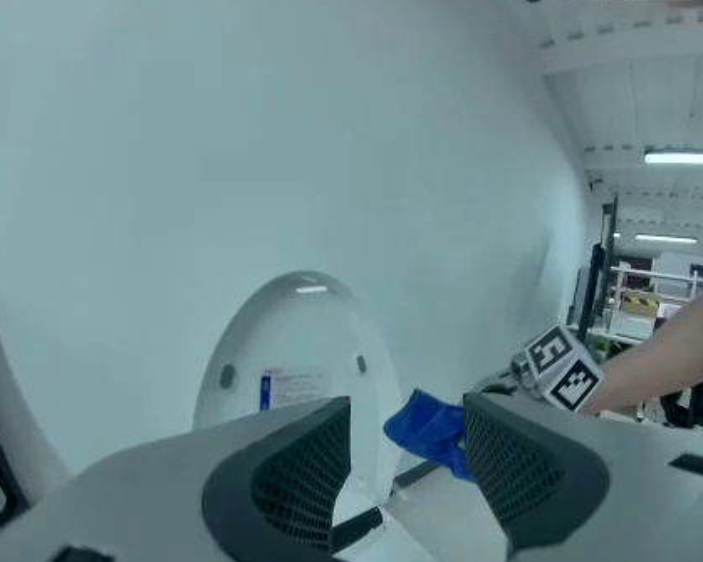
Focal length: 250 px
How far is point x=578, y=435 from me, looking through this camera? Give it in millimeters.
51
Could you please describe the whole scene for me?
A gripper with two dark, textured fingers is in front of a white toilet with its lid raised, and a piece of blue cloth is by the right finger. A large pale wall or panel fills much of the background. On the right, a person's arm is visible near a cube with black-and-white markers, with a brightly lit indoor space beyond.
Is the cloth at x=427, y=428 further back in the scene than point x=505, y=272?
Nope.
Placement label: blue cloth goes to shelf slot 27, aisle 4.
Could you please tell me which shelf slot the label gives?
Slot 27
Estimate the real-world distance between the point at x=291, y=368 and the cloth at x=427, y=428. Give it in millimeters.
268
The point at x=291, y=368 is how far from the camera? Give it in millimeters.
449
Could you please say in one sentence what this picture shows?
It shows a two-fingered gripper with a blue cloth near a white toilet whose lid is up.
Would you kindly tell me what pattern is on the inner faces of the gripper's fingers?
A grid-like mesh pattern
